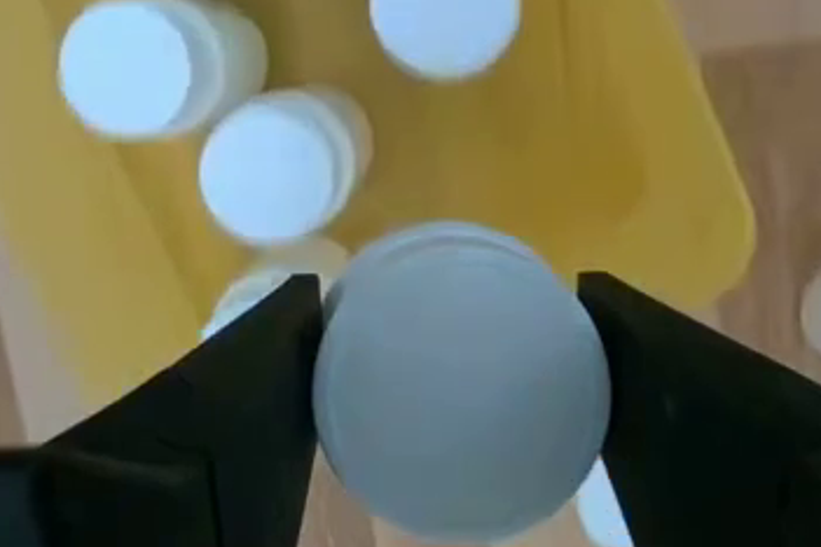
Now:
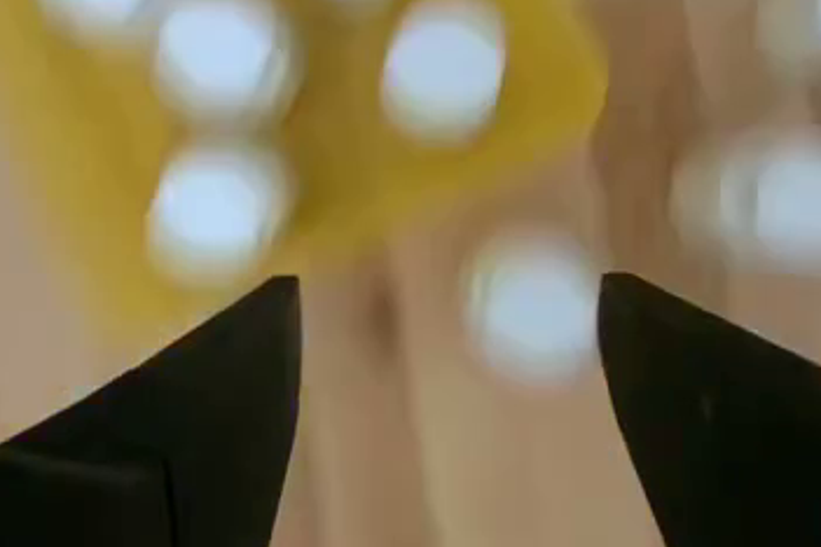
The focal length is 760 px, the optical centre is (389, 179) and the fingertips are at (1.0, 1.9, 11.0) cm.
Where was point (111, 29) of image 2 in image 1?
[153, 128]
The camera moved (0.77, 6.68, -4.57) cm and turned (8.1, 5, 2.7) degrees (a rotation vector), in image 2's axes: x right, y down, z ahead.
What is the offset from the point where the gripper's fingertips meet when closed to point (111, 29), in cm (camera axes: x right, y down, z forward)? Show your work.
Match in image 1: (153, 128)
Lens distortion: small
Corrected for the turn = (153, 128) rotated by (-8.1, -5, -2.7) degrees = (78, 249)
Disparity in y = 249 - 29 = 220 px
Pixels from centre = 249 - 179 = 70 px
Depth = (focal length * move down - pixels from centre * move ahead) / disparity = (760 * 6.68 - 70 * (-4.57)) / 220 = (5076.8 - (-319.9)) / 220 = 5396.7 / 220 = 24.5 cm
Right of the camera = (x - centre x) * depth / focal length = (111 - 389) * 24.5 / 760 = -9.0 cm
Down from the camera = (y - centre y) * depth / focal length = (29 - 179) * 24.5 / 760 = -4.8 cm
From the fingertips = (right, down, depth) - fingertips = (-9.0, -4.8, 24.5) - (1.0, 1.9, 11.0) = (-10.0, -6.7, 13.5) cm
Between the fingers? no
